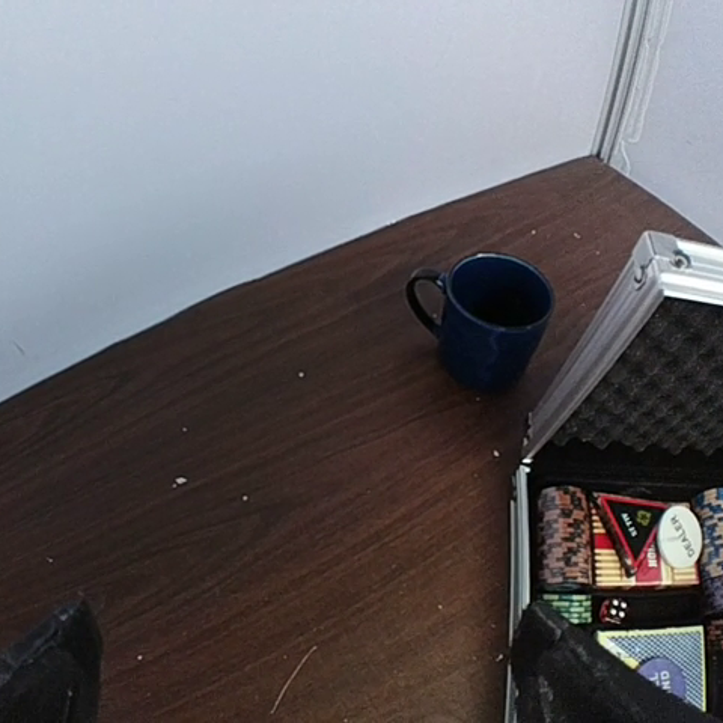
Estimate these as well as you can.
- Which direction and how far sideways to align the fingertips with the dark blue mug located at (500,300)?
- Seen from the wrist camera, the dark blue mug located at (500,300) is offset from the fingertips by 17.0 cm to the right.
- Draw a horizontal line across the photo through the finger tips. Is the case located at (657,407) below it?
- No.
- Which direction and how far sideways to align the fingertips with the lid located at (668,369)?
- Seen from the wrist camera, the lid located at (668,369) is offset from the fingertips by 20.2 cm to the right.
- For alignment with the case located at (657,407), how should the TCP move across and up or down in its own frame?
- The sideways and vertical offset from the gripper's axis to the case located at (657,407) is 22.7 cm to the right and 4.3 cm down.
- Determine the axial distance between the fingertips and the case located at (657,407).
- Projected onto the approach axis, the distance from the fingertips to the case located at (657,407) comes to 17.9 cm.
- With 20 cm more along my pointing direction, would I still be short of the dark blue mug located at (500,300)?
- Yes
